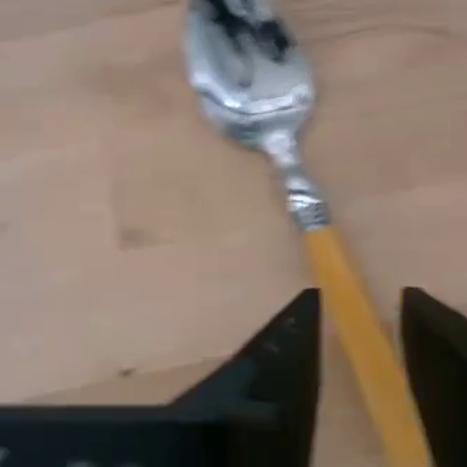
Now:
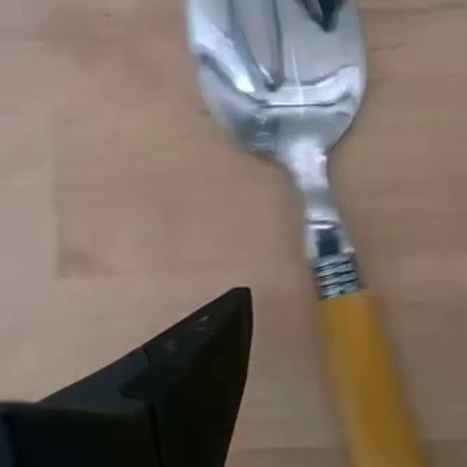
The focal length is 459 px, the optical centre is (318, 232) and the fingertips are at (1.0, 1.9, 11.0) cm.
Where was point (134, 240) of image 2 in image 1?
[170, 218]
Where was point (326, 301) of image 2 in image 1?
[306, 234]
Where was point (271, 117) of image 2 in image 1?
[252, 122]
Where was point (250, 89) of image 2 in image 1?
[235, 105]
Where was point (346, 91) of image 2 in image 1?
[302, 96]
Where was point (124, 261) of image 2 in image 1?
[166, 232]
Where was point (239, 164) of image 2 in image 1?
[234, 157]
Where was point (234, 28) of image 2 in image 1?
[220, 66]
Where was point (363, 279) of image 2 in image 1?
[331, 220]
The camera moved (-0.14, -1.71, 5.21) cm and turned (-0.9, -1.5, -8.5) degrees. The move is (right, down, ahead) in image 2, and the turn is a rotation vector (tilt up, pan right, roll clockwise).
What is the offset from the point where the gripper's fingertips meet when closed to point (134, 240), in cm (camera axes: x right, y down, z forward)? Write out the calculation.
Same point in image 1: (170, 218)
Lens distortion: small
Without the rotation = (170, 218) rotated by (0.9, 1.5, 8.5) degrees = (187, 190)
Disparity in x = 187 - 134 = 53 px
Pixels from centre = 187 - 318 = -131 px
Depth = (focal length · move right - pixels from centre · move ahead) / disparity = (459 · (-0.14) - (-131) · 5.21) / 53 = (-64.26 - (-682.51)) / 53 = 618.25 / 53 = 11.7 cm
Right of the camera = (x - centre x) · depth / focal length = (134 - 318) · 11.7 / 459 = -4.7 cm
Down from the camera = (y - centre y) · depth / focal length = (240 - 232) · 11.7 / 459 = 0.2 cm
Offset = (right, down, depth) - fingertips = (-4.7, 0.2, 11.7) - (1.0, 1.9, 11.0) = (-5.7, -1.7, 0.7) cm
Between the fingers? no
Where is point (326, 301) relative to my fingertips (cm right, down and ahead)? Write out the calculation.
Same point in image 1: (306, 234)
Lens distortion: small
Without the rotation = (306, 234) rotated by (0.9, 1.5, 8.5) degrees = (318, 226)
Disparity in y = 226 - 301 = -75 px
Pixels from centre = 226 - 232 = -6 px
Depth = (focal length · move down - pixels from centre · move ahead) / disparity = (459 · (-1.71) - (-6) · 5.21) / (-75) = (-784.89 - (-31.26)) / (-75) = -753.63 / (-75) = 10.0 cm
Right of the camera = (x - centre x) · depth / focal length = (326 - 318) · 10.0 / 459 = 0.2 cm
Down from the camera = (y - centre y) · depth / focal length = (301 - 232) · 10.0 / 459 = 1.5 cm
Offset = (right, down, depth) - fingertips = (0.2, 1.5, 10.0) - (1.0, 1.9, 11.0) = (-0.8, -0.4, -1.0) cm
Between the fingers? yes
